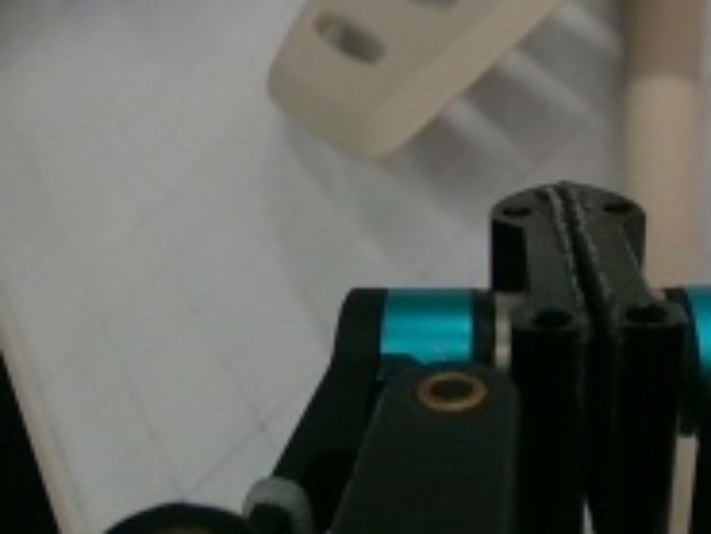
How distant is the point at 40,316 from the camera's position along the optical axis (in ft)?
0.802

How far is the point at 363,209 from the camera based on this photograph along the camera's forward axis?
199mm

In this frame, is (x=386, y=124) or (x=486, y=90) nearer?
(x=386, y=124)

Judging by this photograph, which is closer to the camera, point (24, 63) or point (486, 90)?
point (486, 90)

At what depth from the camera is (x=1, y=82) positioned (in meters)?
0.315

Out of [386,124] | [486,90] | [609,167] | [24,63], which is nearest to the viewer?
[386,124]

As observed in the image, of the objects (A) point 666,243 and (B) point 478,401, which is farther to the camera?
(A) point 666,243

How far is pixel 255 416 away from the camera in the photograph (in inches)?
7.46

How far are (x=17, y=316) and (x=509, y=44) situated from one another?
6.78 inches

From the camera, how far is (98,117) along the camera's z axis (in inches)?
10.77

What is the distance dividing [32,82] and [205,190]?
0.111 metres

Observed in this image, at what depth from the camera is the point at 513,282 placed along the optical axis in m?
0.113

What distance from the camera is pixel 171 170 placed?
24.3 centimetres

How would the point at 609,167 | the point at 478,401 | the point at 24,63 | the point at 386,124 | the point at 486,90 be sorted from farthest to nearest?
the point at 24,63, the point at 486,90, the point at 609,167, the point at 386,124, the point at 478,401

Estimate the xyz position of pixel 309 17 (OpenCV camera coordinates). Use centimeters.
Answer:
(-1.0, -5.9, 19.7)

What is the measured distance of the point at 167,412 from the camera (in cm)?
20.4

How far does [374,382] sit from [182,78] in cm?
19.5

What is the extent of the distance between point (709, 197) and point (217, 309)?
11.8 centimetres

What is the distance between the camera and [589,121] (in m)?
0.176

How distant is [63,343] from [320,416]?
0.557 feet

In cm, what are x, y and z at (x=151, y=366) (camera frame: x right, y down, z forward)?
(-4.8, 2.4, 21.3)

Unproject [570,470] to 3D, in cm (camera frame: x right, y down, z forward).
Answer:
(2.1, 2.0, 8.0)
